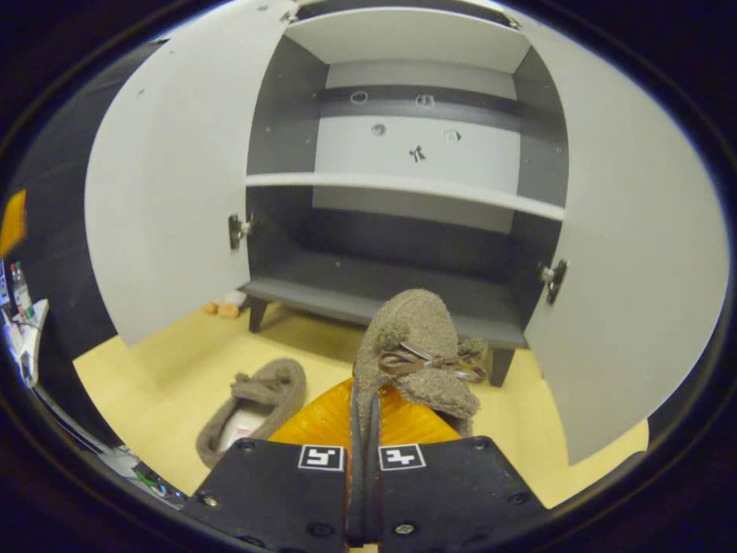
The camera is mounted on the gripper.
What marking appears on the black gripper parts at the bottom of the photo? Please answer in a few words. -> Black-and-white square marker patterns
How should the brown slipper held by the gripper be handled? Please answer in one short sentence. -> It should be held gently but securely so that its soft fabric and bow are not damaged.
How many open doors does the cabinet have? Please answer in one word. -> Two
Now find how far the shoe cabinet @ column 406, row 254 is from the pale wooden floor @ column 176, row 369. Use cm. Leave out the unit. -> 54.5
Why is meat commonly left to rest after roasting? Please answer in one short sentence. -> Resting helps the meat retain its juices when it is carved.
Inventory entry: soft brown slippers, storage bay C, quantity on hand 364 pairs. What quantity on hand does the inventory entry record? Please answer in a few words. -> 364 pairs
